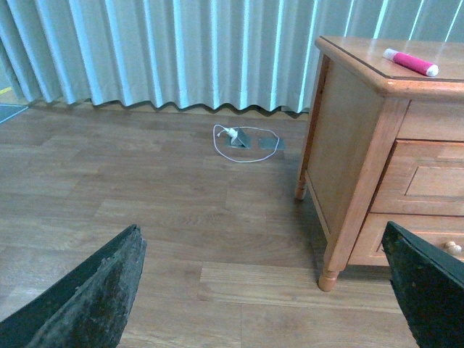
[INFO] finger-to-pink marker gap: 0.43 metres
